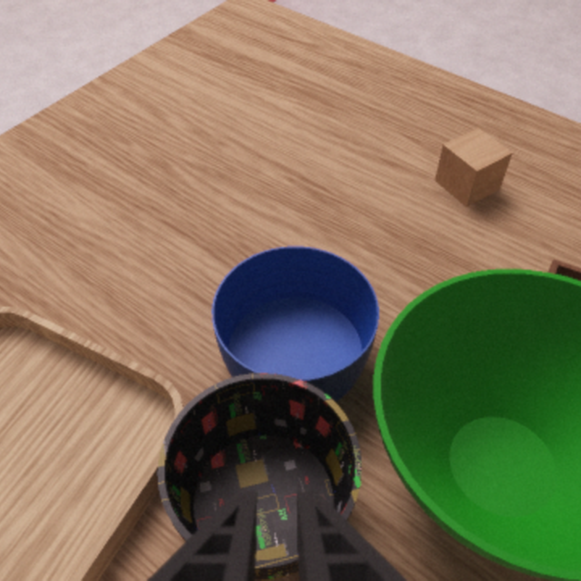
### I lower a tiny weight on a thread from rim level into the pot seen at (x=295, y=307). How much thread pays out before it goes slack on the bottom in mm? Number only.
47

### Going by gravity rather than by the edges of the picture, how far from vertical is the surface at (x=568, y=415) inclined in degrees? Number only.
42

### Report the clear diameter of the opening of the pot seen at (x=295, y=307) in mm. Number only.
99

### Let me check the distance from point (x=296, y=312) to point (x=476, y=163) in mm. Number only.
183

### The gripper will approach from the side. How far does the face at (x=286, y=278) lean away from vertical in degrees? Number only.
8

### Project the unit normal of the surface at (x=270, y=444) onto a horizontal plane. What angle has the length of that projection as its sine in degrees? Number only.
1

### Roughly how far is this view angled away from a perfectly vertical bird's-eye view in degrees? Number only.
38

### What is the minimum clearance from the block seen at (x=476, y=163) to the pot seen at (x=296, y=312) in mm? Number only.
145

